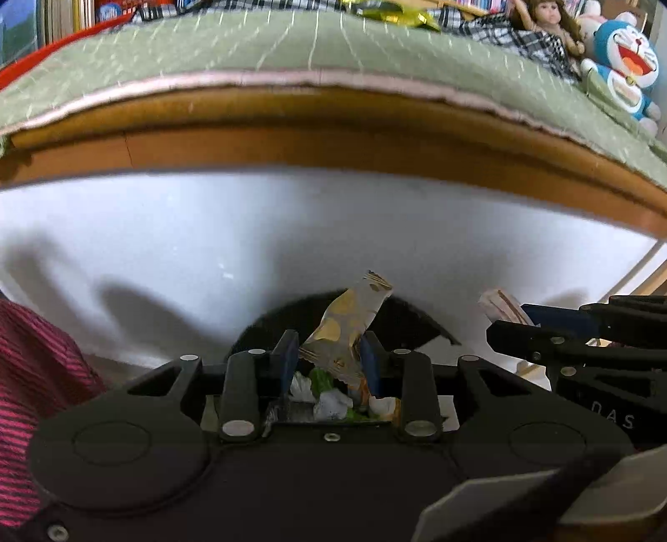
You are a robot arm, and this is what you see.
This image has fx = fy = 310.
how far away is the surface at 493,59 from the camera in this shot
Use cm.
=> Around 31.5 centimeters.
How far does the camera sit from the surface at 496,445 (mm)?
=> Around 48 millimeters.
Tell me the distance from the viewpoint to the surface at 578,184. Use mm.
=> Around 204 millimeters.
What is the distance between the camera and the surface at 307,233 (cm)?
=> Around 29.8 centimeters.
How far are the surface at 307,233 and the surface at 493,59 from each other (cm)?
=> Around 34.8 centimeters.
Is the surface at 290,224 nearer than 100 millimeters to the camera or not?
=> No.
